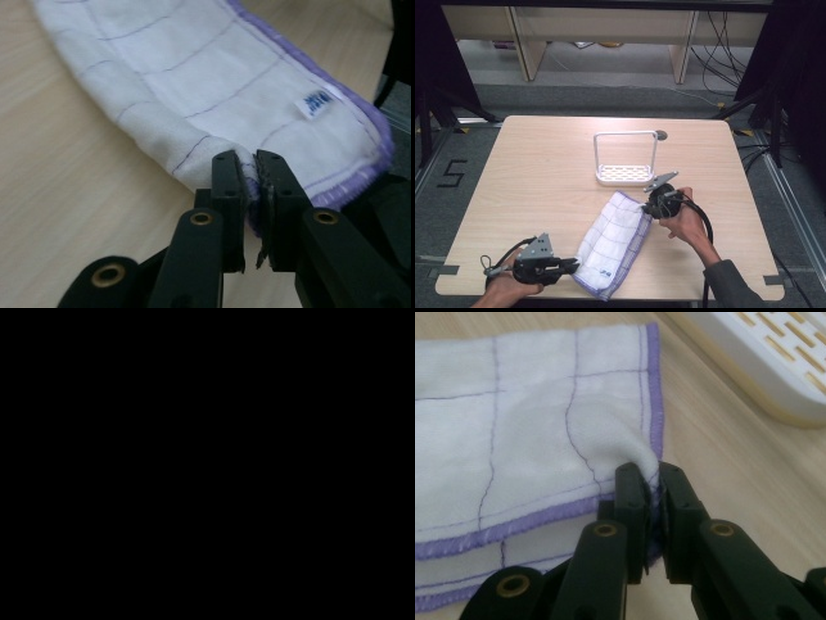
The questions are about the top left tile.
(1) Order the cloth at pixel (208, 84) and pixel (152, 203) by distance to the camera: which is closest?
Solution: pixel (152, 203)
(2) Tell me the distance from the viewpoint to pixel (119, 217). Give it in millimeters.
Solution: 134 millimeters
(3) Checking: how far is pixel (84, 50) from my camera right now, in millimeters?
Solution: 175 millimeters
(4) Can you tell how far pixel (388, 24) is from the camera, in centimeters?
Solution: 29.5 centimeters
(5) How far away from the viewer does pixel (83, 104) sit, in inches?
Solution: 6.7 inches
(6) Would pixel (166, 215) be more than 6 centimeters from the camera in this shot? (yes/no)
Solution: yes
